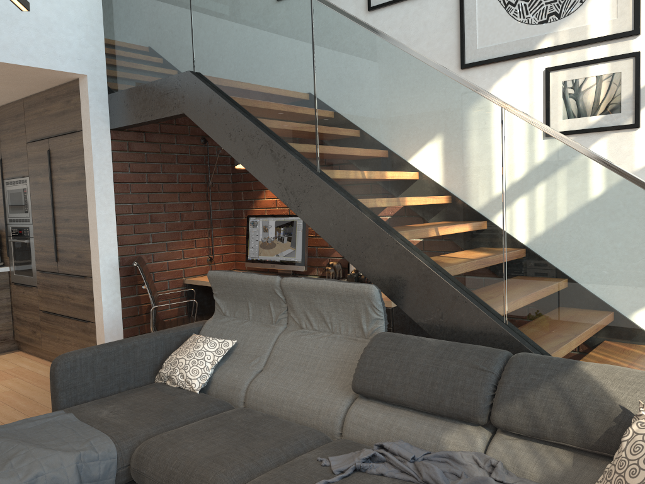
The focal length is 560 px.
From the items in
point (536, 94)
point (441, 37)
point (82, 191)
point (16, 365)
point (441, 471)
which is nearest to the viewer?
point (441, 471)

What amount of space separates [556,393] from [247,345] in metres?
1.71

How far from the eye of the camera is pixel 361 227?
2.85m

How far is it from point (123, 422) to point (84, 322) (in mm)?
2242

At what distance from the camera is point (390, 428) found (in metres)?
2.30

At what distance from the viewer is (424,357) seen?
2.36 m

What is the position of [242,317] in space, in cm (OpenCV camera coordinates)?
(-48, 45, 333)

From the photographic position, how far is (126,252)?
4.49 meters

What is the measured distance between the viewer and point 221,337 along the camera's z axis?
330 centimetres

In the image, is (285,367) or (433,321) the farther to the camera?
(285,367)

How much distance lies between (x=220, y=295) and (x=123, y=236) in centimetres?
145

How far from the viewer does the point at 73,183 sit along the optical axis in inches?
177

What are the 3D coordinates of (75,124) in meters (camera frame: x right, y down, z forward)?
(-1.94, -0.92, 4.39)

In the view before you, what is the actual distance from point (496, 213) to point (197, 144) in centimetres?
327

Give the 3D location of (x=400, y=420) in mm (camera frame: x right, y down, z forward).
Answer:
(321, 735, 2308)

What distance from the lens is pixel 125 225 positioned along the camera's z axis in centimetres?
449

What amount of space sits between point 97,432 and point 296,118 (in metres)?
1.87

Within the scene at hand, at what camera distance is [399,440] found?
7.17 ft

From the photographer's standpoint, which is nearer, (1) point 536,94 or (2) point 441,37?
(1) point 536,94

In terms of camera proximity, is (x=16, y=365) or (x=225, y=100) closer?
(x=225, y=100)

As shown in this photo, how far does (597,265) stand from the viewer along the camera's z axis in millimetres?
2173

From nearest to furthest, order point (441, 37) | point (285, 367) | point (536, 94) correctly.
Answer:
1. point (285, 367)
2. point (536, 94)
3. point (441, 37)

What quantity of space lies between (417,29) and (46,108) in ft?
10.2
